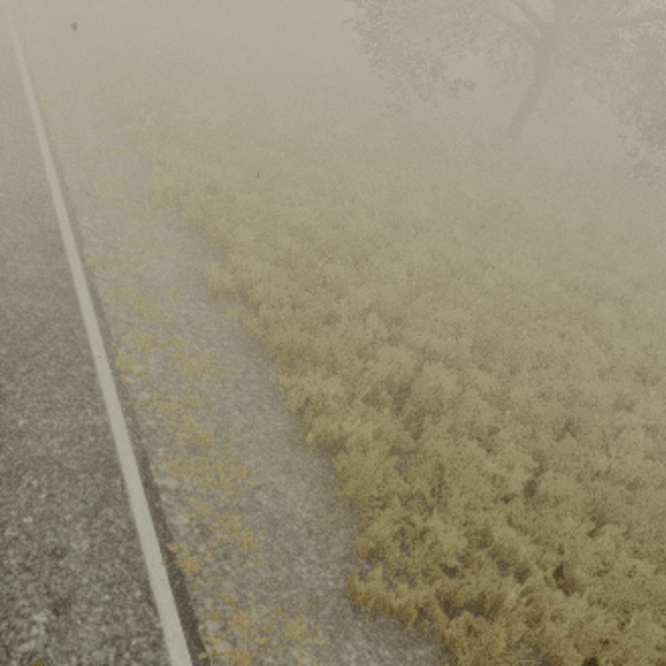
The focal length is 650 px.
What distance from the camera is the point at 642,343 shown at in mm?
12356

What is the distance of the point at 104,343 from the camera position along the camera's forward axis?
8.54m

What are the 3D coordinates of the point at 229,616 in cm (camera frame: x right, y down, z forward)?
(-98, 267, 594)

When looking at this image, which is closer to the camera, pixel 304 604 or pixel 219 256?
pixel 304 604

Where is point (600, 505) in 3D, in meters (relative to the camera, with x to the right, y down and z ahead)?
(3.47, 2.26, 8.50)

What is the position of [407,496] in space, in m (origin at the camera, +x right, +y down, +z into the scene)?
(0.89, 1.99, 7.76)

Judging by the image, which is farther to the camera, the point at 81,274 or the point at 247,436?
the point at 81,274

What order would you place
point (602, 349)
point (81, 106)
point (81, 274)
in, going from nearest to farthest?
point (81, 274) < point (602, 349) < point (81, 106)

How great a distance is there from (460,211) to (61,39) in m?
13.7

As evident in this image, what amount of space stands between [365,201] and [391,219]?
757 mm

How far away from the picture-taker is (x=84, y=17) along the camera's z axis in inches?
863

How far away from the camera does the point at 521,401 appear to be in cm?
954

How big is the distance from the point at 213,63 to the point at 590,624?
65.2 ft

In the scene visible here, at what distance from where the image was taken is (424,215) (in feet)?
47.2

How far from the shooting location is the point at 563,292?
1360cm

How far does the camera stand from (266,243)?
459 inches

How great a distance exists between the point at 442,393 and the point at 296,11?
2984cm

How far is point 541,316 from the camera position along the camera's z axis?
41.3 feet

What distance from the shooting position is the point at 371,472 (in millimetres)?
7343

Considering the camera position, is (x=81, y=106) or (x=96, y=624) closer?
(x=96, y=624)

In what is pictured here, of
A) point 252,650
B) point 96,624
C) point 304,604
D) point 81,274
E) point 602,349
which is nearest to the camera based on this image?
point 96,624

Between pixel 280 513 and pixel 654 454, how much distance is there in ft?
19.3

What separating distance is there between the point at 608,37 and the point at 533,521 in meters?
18.5
